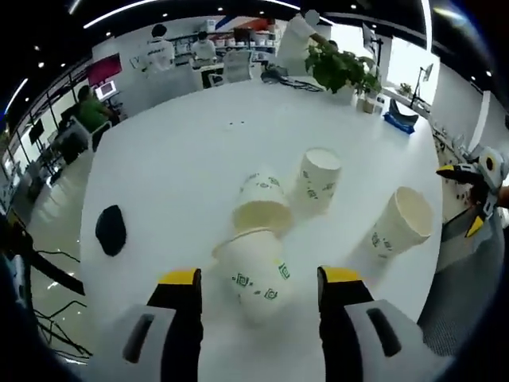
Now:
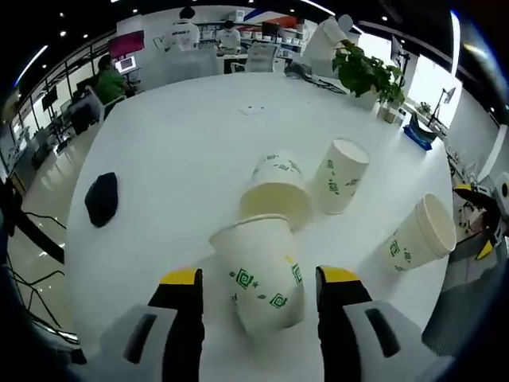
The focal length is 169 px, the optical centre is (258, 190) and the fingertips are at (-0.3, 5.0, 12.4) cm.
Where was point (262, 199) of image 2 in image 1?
[249, 214]
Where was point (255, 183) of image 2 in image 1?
[241, 202]
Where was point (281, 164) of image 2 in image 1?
[261, 182]
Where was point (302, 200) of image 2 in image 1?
[283, 211]
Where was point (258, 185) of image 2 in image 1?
[243, 203]
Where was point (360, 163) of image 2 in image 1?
[332, 170]
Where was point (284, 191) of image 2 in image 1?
[266, 206]
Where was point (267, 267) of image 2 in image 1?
[260, 269]
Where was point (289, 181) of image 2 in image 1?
[270, 198]
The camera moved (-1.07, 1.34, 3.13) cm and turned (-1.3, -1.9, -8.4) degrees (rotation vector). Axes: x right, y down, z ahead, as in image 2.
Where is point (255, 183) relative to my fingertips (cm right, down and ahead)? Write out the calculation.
In image 1: (241, 202)
Lens distortion: small
Corrected for the turn = (241, 202) rotated by (1.3, 1.9, 8.4) degrees = (245, 196)
Parallax in y = 196 - 183 = 13 px
Pixels from centre = 196 - 190 = 6 px
Depth = (focal length * move down - pixels from centre * move ahead) / parallax = (169 * 1.34 - 6 * 3.13) / 13 = (226.46 - 18.78) / 13 = 207.68 / 13 = 16.0 cm
Right of the camera = (x - centre x) * depth / focal length = (255 - 258) * 16.0 / 169 = -0.3 cm
Down from the camera = (y - centre y) * depth / focal length = (183 - 190) * 16.0 / 169 = -0.7 cm
From the fingertips = (right, down, depth) - fingertips = (-0.3, -0.7, 16.0) - (-0.3, 5.0, 12.4) = (0.0, -5.7, 3.6) cm
Between the fingers? no
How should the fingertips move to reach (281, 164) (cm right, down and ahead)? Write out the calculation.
In image 1: (261, 182)
Lens distortion: too large to triangulate
Estimated depth ≈ 17.4 cm
Right of the camera = (x - centre x) * depth / focal length = (281 - 258) * 17.4 / 169 = 2.4 cm
Down from the camera = (y - centre y) * depth / focal length = (164 - 190) * 17.4 / 169 = -2.7 cm
From the fingertips = (right, down, depth) - fingertips = (2.4, -2.7, 17.4) - (-0.3, 5.0, 12.4) = (2.7, -7.7, 5.0) cm
Between the fingers? no
